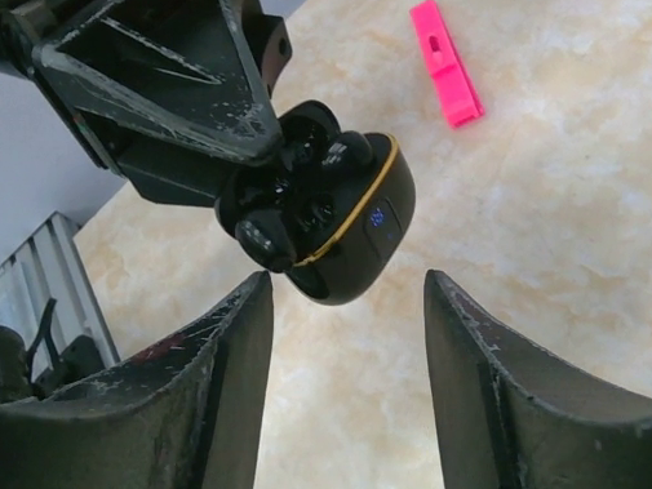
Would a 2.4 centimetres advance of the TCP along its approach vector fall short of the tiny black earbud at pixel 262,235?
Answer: no
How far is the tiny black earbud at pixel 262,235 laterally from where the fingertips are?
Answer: left: 2.4 centimetres
